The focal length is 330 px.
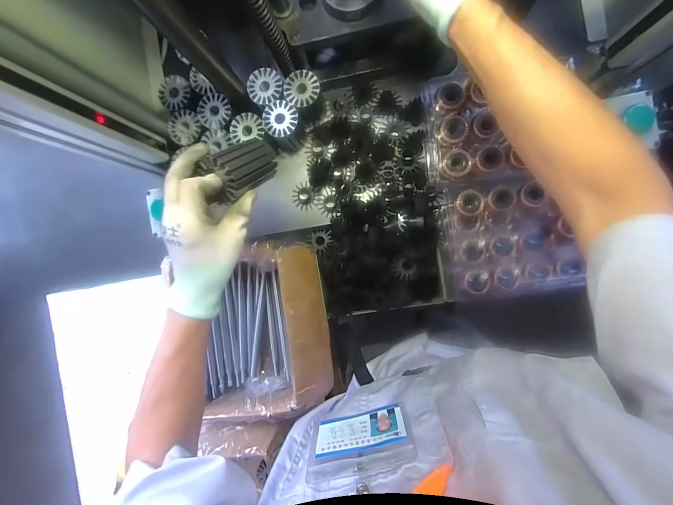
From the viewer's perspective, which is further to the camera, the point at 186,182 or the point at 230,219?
the point at 230,219

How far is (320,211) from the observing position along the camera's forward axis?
1.878ft

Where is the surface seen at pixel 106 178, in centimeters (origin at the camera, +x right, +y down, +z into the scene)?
(-125.6, -40.3, 181.2)

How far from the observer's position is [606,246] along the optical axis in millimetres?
253

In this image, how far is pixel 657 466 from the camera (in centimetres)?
18.2

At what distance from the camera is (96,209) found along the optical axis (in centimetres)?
183.5

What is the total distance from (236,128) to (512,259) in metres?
0.461

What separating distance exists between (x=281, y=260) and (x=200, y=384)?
0.778 ft

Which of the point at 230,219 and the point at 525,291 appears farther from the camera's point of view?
the point at 525,291

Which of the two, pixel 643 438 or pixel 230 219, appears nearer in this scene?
pixel 643 438

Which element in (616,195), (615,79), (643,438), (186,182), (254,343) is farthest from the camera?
(254,343)

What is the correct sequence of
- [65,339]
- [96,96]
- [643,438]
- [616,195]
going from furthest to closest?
[65,339] > [96,96] > [616,195] > [643,438]

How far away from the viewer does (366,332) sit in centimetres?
93.1

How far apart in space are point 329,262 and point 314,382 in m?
0.213

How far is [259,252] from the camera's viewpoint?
568 mm

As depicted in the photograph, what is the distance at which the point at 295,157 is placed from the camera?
0.568 m

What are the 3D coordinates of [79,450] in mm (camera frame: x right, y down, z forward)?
(-605, 465, 781)

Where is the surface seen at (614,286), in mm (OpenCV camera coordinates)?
(202, 25, 244)

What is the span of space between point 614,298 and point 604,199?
7.7 centimetres

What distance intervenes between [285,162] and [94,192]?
5.713 ft

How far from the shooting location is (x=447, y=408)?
1.079ft

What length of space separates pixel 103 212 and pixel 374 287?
6.243ft

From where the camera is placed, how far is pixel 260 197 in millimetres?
568
